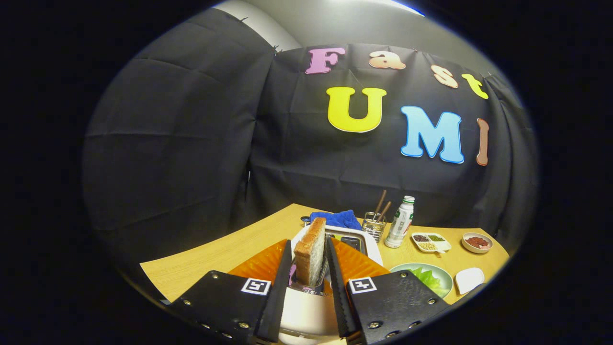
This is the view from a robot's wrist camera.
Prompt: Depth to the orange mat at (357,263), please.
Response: 94 mm or so.

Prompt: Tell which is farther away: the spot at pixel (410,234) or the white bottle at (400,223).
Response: The spot at pixel (410,234) is further.

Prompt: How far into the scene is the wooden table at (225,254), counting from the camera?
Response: About 330 mm.

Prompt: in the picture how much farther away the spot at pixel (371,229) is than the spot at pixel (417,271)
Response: My estimate is 193 mm.

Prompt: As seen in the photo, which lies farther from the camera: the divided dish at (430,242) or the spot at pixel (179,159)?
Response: The spot at pixel (179,159) is more distant.

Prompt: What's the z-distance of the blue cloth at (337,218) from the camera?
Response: Somewhere near 512 mm.

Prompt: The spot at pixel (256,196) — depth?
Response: Looks like 910 mm.

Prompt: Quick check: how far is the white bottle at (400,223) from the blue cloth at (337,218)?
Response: That's roughly 211 mm.

